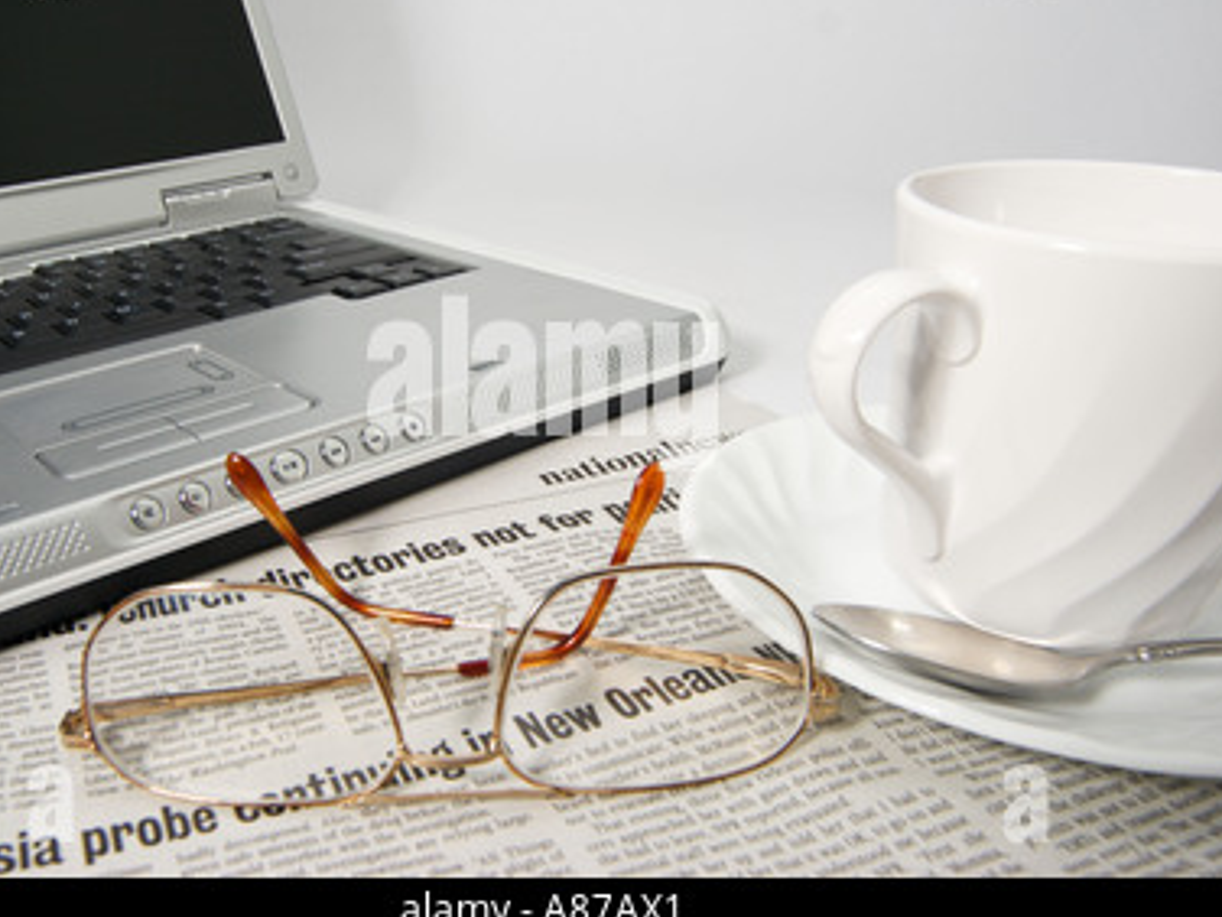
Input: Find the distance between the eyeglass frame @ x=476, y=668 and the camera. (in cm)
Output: 31.1 cm.
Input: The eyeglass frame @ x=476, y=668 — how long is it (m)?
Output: 0.127 m.
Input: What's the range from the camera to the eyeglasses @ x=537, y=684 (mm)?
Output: 307 mm.
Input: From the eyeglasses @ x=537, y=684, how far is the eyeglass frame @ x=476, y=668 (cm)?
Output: 1.2 cm.
